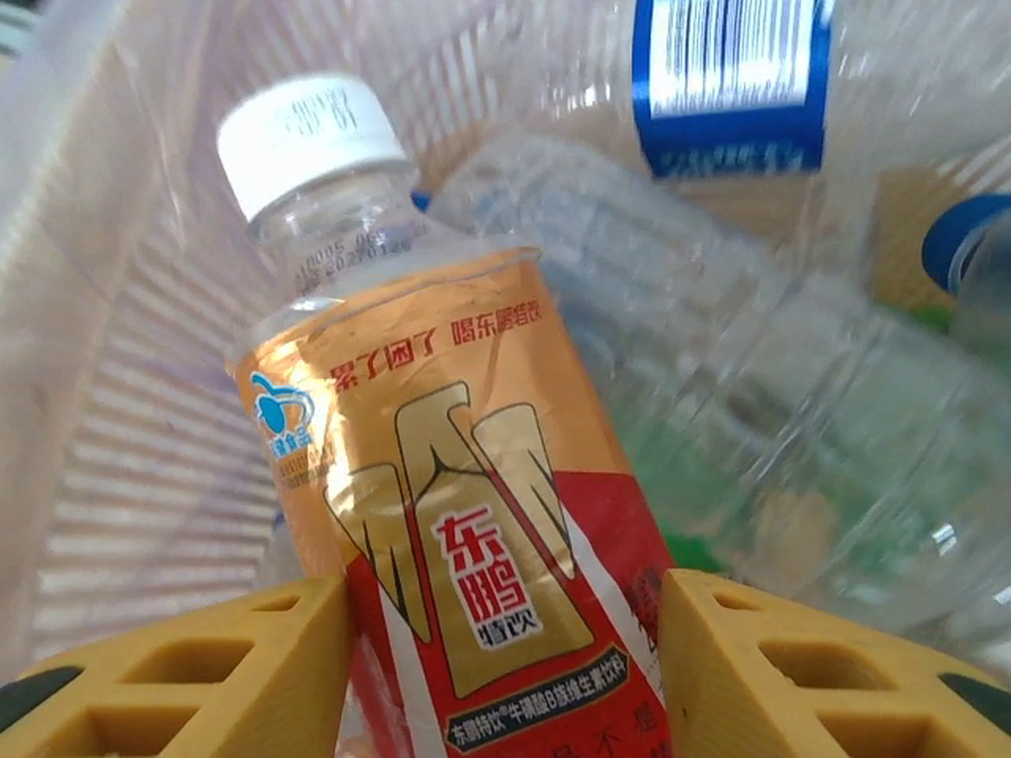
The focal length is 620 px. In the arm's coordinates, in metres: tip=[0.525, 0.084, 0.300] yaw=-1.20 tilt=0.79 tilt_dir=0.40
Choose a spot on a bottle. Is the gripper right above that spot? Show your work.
Bottle: pixel (458, 506)
Spot straight below the gripper: (506, 599)
Error right in the image ~ -0.006 m
Error up in the image ~ 0.013 m
Image right, in the arm's axes = (cos(yaw), sin(yaw)) = (cos(-1.20), sin(-1.20)) = (0.362, -0.932)
Image up, in the arm's axes = (-sin(yaw), cos(yaw)) = (0.932, 0.362)
Move = error right * image right + error up * image up = -0.006 * (0.362, -0.932) + 0.013 * (0.932, 0.362) = (0.010, 0.010) m
Goal = tip + move = (0.525, 0.084) + (0.010, 0.010) = (0.535, 0.094) m
Distance to move = sqrt(0.010**2 + 0.010**2) = 0.014 m
Lined up (within 0.02 m)? 0.014 < 0.02, so yes
